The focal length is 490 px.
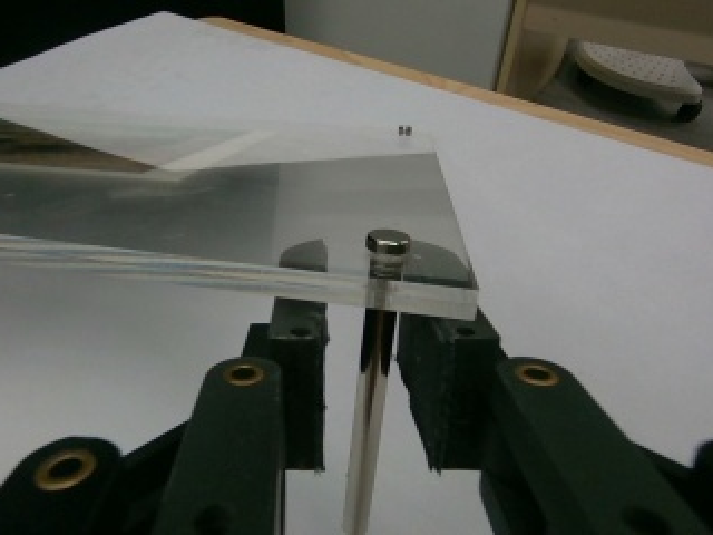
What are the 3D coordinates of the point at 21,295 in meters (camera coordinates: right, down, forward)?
(-0.150, 0.013, 0.205)

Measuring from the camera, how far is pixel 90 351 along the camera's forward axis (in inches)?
7.32

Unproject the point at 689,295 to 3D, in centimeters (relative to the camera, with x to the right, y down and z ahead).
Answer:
(14.1, 1.2, 21.5)

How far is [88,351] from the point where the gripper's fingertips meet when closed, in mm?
133

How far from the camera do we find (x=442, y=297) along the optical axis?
0.076 metres

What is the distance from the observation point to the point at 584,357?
0.190 meters

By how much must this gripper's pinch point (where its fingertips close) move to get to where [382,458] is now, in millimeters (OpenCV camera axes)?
(7, 56, 47)

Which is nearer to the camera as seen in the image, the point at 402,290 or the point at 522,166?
the point at 402,290

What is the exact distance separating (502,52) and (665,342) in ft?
4.068

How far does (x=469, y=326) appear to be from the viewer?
2.99 inches

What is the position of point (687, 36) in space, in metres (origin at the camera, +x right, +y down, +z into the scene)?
(0.718, -0.503, 1.102)

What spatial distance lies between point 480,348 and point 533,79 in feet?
5.441

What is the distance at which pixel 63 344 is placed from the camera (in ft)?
0.616

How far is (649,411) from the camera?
0.175 metres

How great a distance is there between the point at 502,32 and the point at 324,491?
1.316 meters

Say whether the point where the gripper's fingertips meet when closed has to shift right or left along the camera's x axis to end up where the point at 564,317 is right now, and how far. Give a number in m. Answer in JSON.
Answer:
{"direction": "right", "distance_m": 0.084}

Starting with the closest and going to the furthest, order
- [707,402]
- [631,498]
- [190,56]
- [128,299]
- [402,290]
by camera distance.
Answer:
[631,498]
[402,290]
[707,402]
[128,299]
[190,56]

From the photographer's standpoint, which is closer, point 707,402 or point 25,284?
point 707,402

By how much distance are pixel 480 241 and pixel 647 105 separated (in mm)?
1669

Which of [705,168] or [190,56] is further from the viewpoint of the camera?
[190,56]

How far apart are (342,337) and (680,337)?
13.3 centimetres

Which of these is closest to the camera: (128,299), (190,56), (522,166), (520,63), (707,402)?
(707,402)

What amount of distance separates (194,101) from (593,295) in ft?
0.916

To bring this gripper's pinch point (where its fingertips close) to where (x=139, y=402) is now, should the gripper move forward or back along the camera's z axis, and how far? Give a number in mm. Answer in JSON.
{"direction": "forward", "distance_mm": 58}

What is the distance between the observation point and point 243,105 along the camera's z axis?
0.332 metres

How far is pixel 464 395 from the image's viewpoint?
0.075 m

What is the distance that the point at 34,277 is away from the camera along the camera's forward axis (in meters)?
0.213
